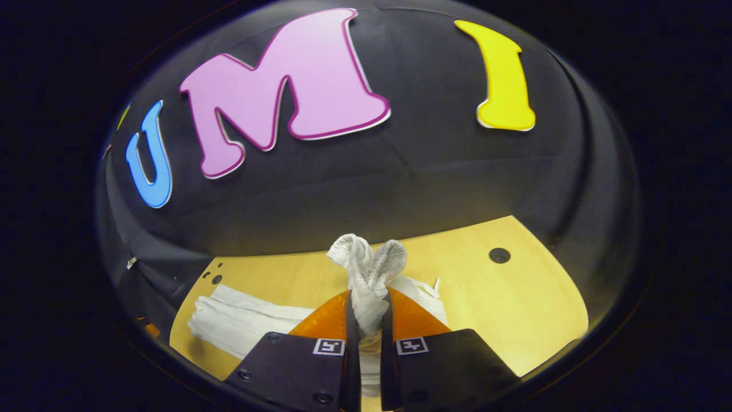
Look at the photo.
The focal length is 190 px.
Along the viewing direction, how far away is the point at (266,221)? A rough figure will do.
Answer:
467 mm
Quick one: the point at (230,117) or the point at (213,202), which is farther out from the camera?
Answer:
the point at (213,202)
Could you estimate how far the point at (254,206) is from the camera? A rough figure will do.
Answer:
439 mm
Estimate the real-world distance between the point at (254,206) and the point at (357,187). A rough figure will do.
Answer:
294 mm
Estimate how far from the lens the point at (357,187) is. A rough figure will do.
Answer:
427 mm
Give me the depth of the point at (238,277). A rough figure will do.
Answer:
469 mm
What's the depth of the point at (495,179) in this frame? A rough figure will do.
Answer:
422 mm
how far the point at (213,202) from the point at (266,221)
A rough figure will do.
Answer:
197 mm
